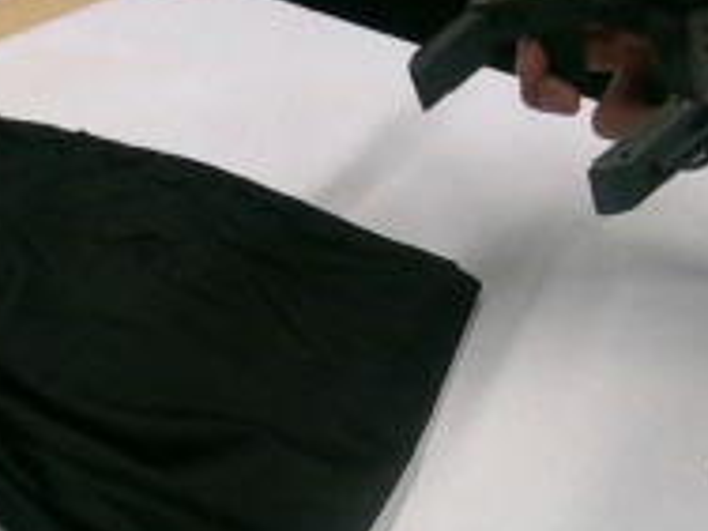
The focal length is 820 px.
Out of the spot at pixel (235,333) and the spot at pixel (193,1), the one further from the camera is the spot at pixel (193,1).
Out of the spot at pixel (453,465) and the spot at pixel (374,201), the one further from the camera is the spot at pixel (374,201).
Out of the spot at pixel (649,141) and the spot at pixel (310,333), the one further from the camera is the spot at pixel (310,333).
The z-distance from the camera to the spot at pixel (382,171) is 48 centimetres.
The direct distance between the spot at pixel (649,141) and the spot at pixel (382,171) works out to 22 centimetres.
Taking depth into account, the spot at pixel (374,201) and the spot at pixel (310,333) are 13 centimetres apart.
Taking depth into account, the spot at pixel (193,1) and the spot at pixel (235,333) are 39 centimetres apart.
